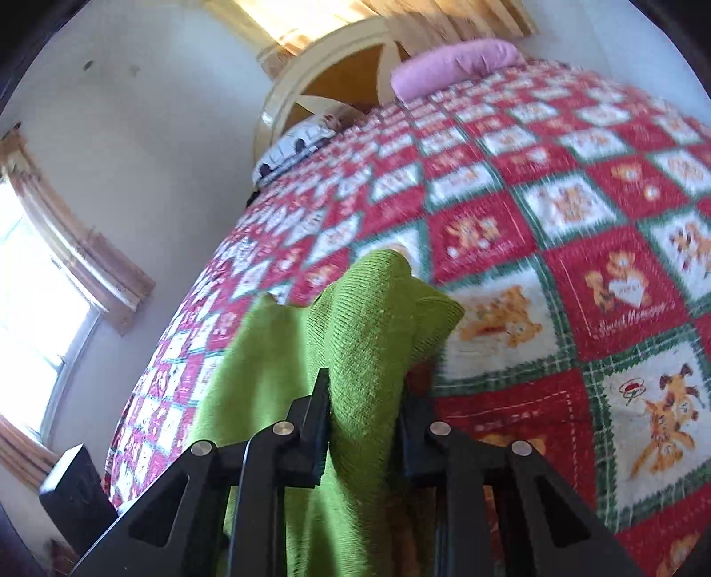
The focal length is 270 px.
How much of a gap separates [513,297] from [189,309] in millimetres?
797

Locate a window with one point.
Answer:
[31,275]

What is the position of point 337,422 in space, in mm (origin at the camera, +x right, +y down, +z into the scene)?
(-7, 40, 88)

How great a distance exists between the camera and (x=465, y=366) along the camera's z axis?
0.505 ft

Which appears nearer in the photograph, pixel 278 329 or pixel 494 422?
pixel 494 422

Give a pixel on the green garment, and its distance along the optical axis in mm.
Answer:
(368, 355), 98 mm

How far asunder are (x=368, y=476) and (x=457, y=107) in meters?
0.720

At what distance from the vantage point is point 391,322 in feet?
0.348

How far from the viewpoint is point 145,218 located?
1.366 meters

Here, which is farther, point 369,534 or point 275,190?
point 275,190

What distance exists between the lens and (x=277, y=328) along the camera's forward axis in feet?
0.777

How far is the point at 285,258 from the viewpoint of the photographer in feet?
1.396

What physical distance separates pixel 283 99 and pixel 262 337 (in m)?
1.646

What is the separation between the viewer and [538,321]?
141mm

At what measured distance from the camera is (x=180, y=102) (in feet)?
4.033

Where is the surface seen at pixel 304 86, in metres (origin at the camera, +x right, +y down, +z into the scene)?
(-0.309, -1.248, 1.167)

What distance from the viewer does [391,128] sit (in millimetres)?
651

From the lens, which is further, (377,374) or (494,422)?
(494,422)

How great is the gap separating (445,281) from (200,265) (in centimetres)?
191.4
